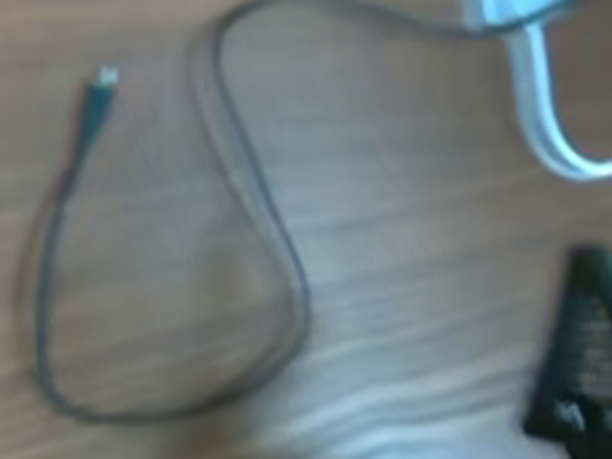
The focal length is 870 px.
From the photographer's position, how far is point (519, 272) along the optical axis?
60.1cm

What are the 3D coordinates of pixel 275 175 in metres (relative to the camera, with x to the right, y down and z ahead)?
(-0.019, -0.030, 0.492)

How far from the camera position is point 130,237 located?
438mm

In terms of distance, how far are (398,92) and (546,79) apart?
127 mm

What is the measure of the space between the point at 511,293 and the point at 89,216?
29.4cm

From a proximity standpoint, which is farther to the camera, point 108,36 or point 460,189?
point 460,189

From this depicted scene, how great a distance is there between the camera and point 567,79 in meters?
0.633

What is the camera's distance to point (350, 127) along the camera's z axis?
1.717 ft

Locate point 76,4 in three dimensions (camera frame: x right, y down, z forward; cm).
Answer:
(-11.5, -11.4, 42.4)

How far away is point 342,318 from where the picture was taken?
0.515 m

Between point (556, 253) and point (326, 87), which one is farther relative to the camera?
point (556, 253)

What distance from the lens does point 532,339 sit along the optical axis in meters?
0.605

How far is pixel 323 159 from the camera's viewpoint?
511 millimetres

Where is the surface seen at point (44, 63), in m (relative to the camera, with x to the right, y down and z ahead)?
(-0.128, -0.082, 0.413)

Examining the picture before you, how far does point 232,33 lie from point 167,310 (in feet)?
0.508

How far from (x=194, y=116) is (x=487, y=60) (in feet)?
0.716

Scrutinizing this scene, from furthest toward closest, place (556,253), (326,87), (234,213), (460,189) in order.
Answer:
1. (556,253)
2. (460,189)
3. (326,87)
4. (234,213)

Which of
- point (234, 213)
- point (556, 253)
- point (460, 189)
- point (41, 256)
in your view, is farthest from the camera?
point (556, 253)

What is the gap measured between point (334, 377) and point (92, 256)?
0.164 metres

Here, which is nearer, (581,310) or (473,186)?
(581,310)

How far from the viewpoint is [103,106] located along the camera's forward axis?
0.431 m

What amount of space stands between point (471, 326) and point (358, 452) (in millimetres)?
112

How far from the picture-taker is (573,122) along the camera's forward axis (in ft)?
2.079
